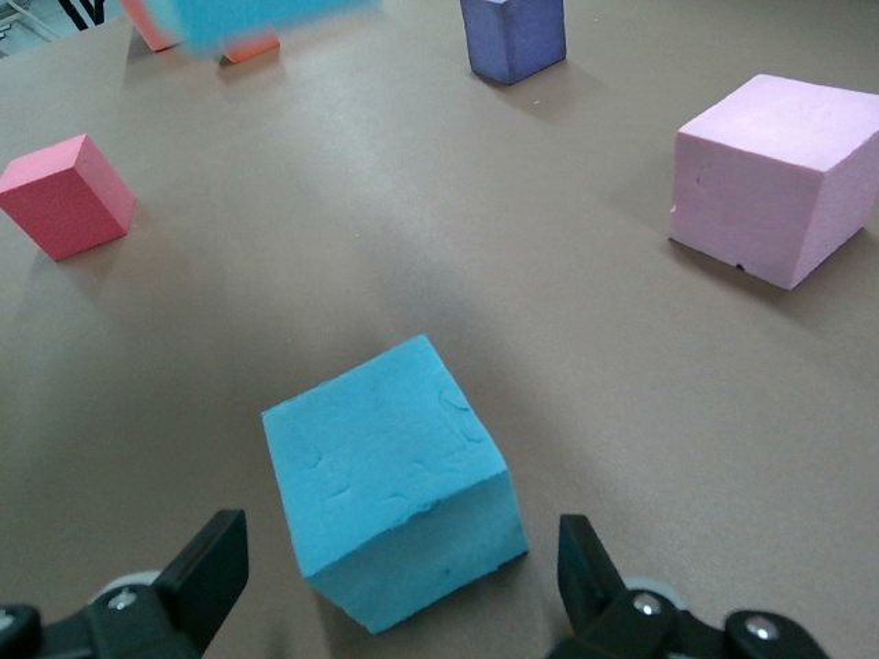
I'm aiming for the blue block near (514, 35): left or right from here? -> Right, that's it.
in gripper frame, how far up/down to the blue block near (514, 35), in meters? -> Move the gripper 0.261 meters up.
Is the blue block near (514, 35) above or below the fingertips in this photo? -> The blue block near (514, 35) appears above the fingertips in the photo.
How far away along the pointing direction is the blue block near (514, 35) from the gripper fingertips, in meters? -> 0.280 meters ahead.
